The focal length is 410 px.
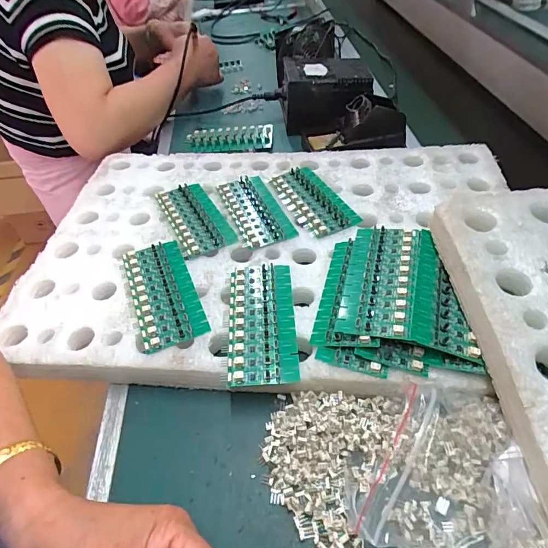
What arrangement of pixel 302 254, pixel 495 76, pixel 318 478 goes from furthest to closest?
pixel 495 76, pixel 302 254, pixel 318 478

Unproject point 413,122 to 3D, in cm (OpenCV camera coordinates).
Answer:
(27.4, -29.8, 81.4)

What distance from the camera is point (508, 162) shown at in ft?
2.384

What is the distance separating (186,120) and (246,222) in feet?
1.321

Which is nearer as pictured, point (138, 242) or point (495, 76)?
point (138, 242)

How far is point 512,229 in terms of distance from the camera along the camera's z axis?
37.2 centimetres

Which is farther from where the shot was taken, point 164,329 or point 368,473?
point 164,329

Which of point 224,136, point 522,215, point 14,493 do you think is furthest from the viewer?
point 224,136

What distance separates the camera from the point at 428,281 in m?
0.381

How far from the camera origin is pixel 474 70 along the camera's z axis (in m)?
0.986

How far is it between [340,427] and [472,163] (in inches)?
15.65

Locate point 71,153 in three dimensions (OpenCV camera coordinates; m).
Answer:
(-0.410, -0.244, 0.828)

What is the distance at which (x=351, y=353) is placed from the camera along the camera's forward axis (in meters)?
0.359

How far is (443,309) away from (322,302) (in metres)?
0.110

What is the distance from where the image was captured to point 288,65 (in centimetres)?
73.6

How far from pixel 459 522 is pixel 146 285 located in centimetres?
34.2

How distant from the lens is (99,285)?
447 mm

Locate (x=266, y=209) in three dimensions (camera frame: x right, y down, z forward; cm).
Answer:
(-1.0, -8.0, 51.1)

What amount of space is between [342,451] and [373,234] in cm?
21.5

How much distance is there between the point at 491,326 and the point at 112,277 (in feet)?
1.218

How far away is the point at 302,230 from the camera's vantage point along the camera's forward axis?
1.586ft

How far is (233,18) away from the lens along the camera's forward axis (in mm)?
1292

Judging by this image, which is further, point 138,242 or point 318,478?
point 138,242
